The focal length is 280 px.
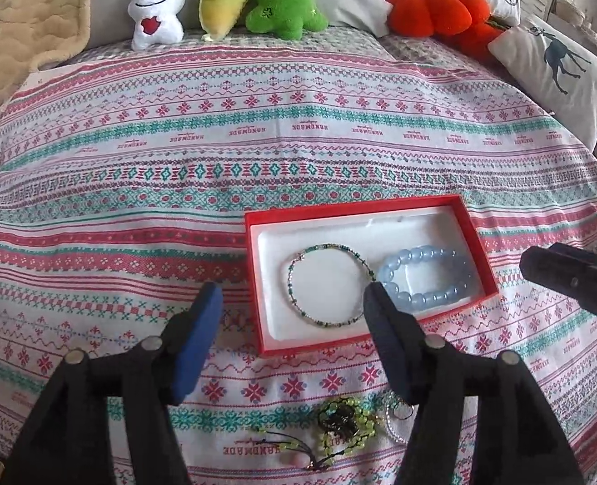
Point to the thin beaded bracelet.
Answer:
(330, 286)

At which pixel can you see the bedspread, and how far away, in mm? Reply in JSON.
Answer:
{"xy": [167, 186], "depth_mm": 237}

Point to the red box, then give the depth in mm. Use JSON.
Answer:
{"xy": [476, 245], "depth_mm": 194}

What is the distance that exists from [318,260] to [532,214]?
320 millimetres

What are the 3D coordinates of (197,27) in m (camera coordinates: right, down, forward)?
(-0.201, -0.425, 0.408)

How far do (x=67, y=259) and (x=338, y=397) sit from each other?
0.835ft

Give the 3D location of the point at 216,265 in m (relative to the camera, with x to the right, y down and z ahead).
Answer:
(-0.066, 0.019, 0.221)

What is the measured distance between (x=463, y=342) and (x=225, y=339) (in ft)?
0.644

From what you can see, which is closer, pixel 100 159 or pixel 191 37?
pixel 100 159

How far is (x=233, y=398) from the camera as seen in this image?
0.552 feet

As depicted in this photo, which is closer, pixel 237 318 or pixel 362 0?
pixel 237 318

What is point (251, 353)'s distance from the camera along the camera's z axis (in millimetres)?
195

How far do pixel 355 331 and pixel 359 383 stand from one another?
0.049 metres

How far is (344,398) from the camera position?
0.581ft

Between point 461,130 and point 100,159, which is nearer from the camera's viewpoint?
point 100,159

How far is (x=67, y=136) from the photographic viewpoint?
26.2 centimetres

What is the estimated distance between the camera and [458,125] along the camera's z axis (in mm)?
330

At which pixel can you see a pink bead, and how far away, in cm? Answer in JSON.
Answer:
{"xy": [293, 457], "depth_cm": 15.3}

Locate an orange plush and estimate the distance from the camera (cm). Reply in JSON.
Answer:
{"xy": [435, 9], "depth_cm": 45.1}

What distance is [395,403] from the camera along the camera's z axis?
178 millimetres

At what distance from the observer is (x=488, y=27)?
1.513ft

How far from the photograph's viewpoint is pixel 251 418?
0.544 ft

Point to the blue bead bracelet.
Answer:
(426,277)
